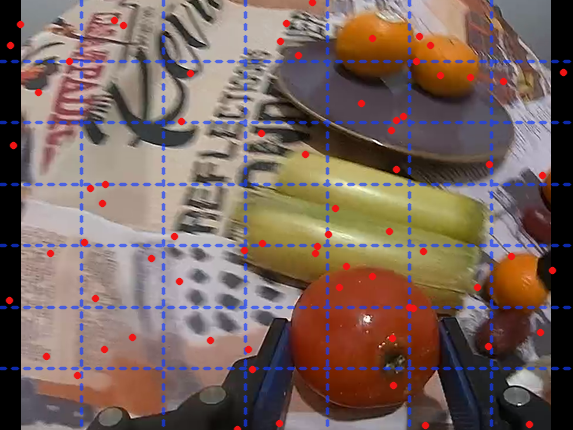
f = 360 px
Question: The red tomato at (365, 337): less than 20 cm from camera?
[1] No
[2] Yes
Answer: 2

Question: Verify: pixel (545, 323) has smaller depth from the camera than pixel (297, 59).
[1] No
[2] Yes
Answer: 2

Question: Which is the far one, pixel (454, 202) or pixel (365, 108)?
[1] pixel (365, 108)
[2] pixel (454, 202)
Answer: 1

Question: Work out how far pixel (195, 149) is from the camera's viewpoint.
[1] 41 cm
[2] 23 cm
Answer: 2

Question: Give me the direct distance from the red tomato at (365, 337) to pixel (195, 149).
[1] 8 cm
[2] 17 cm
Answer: 2

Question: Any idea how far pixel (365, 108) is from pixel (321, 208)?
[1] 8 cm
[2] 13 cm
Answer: 2

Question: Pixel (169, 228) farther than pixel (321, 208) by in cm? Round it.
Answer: 3 cm

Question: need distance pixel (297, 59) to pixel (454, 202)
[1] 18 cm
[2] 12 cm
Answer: 1

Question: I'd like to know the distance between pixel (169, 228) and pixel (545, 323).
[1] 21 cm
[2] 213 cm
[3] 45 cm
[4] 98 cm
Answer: 1

